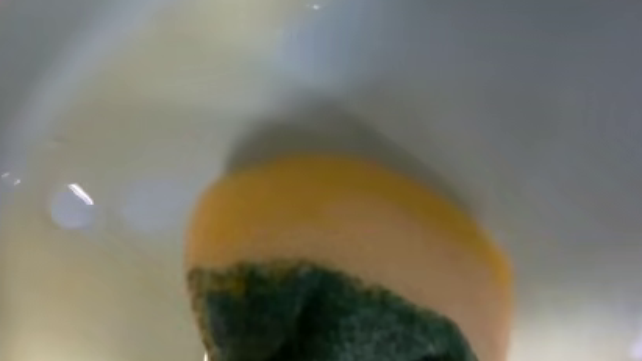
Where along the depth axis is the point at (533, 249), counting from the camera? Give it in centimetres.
10.0 cm
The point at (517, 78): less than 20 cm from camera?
Yes
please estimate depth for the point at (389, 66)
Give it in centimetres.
8.3 cm
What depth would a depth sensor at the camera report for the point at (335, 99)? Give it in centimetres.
8.4 cm
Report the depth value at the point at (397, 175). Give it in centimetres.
9.1 cm
